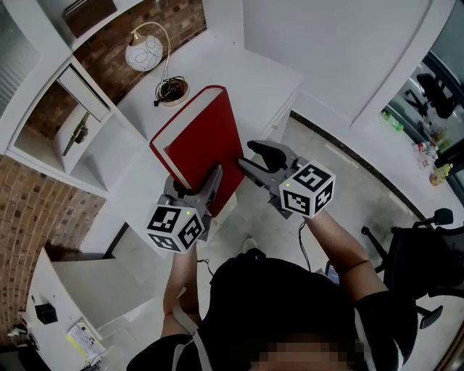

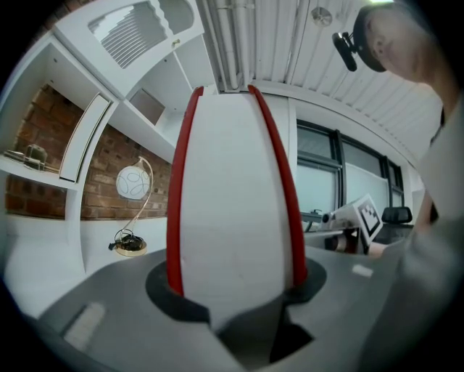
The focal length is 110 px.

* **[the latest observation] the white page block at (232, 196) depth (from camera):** 69 mm
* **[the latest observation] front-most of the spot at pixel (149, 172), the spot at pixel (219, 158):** the spot at pixel (219, 158)
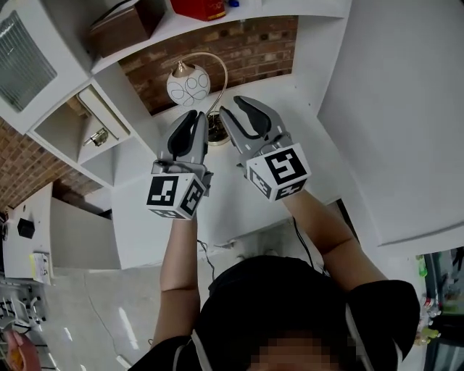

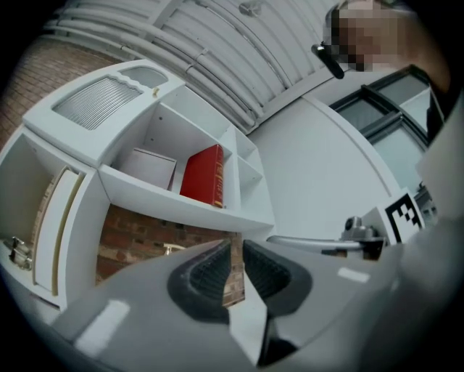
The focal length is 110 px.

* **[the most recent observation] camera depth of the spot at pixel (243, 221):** 434 mm
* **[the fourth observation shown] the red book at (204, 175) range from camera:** 376 mm
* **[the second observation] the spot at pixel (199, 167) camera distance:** 74 mm
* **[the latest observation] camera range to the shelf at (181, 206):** 272 mm
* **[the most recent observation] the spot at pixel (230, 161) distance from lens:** 520 mm
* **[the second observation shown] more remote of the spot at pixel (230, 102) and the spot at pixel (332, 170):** the spot at pixel (332, 170)
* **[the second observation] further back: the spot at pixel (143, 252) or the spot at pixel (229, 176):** the spot at pixel (143, 252)
